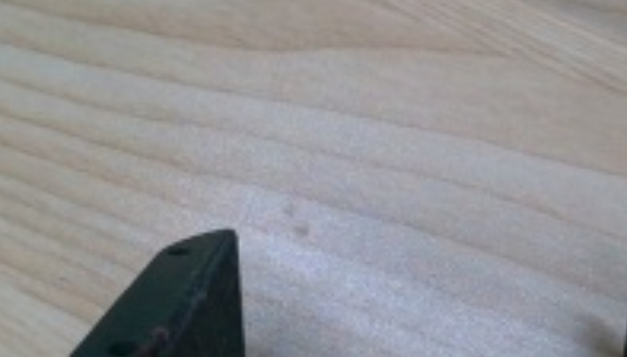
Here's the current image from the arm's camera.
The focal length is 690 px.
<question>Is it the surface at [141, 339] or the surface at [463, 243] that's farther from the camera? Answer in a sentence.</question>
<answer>The surface at [463, 243] is the more distant one.</answer>
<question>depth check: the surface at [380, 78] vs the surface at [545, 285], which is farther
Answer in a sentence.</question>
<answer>The farther one is the surface at [380, 78].</answer>
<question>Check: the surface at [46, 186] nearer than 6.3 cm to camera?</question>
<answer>Nope</answer>
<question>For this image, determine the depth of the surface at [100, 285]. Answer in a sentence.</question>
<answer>Its depth is about 12.5 cm.</answer>
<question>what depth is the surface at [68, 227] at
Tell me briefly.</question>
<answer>Roughly 13.2 cm.</answer>
